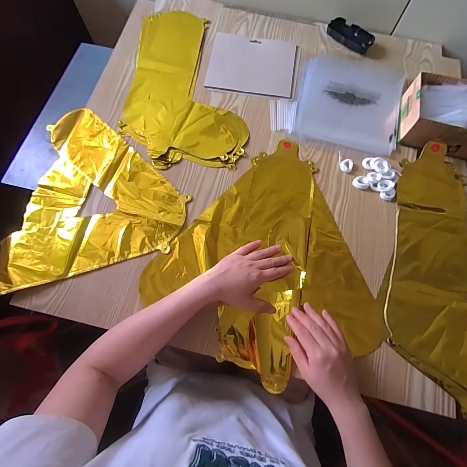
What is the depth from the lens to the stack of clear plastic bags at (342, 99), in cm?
58.6
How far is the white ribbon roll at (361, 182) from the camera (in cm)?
52.0
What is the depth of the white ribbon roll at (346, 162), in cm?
53.4
